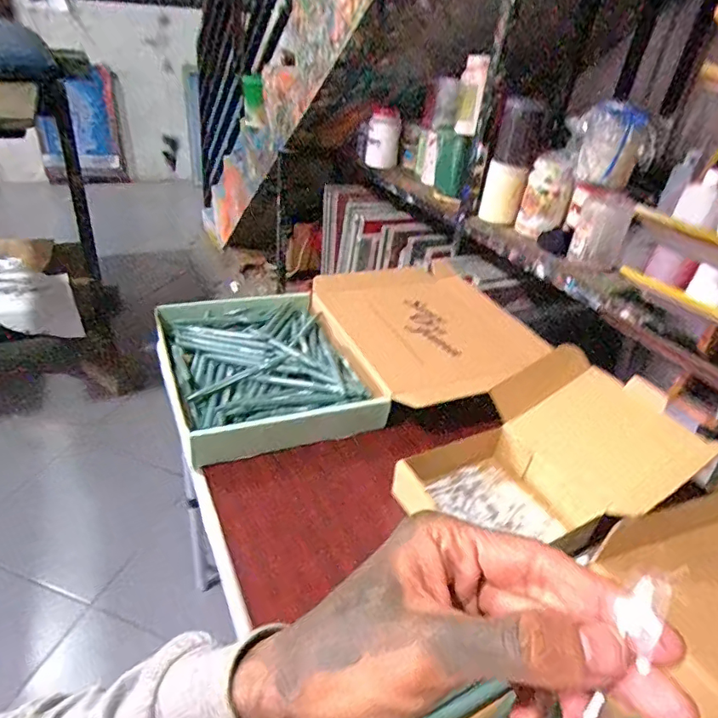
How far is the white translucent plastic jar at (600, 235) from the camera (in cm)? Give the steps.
Edges: (614, 192), (590, 268)
Physical size: about 16.4 cm
Size in the image = sqrt((614 - 590)^2 + (268 - 192)^2) = 80 px
Focal length: about 510 px
Distance from the camera = focal length * physical size / size in the image = 510 * 16.4 / 80 = 104.5 cm
